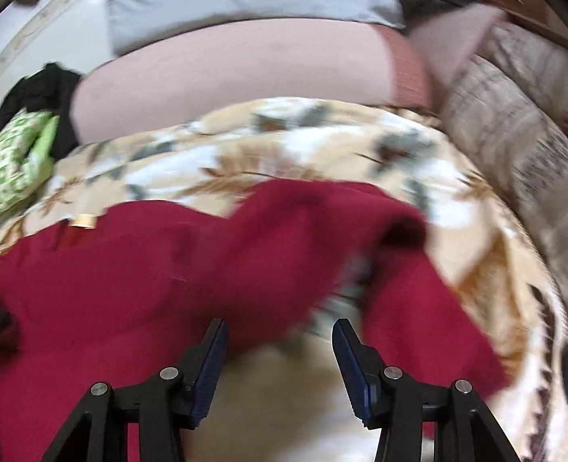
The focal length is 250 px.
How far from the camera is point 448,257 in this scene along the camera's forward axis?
0.201 metres

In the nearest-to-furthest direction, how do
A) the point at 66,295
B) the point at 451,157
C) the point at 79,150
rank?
the point at 66,295 < the point at 451,157 < the point at 79,150

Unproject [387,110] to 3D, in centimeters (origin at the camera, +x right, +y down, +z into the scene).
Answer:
(17.7, -21.1, 36.5)

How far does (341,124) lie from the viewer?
361mm

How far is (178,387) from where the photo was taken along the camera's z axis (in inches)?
2.47

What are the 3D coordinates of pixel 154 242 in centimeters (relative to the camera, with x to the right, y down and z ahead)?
(-12.4, 0.8, 21.5)

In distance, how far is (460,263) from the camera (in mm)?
196

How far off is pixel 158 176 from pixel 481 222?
15.53 inches

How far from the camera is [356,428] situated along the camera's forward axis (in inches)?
4.56

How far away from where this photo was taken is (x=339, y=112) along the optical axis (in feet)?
1.176

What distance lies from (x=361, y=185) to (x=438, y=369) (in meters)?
0.170

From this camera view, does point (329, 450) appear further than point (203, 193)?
No

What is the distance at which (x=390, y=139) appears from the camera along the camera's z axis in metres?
0.318

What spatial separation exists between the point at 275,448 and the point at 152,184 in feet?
1.012

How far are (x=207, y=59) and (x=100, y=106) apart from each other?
0.226m

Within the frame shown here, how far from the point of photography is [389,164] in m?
0.271

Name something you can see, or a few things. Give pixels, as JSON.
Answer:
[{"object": "plaid quilt", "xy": [516, 146]}]

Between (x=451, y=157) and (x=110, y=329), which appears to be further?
(x=451, y=157)
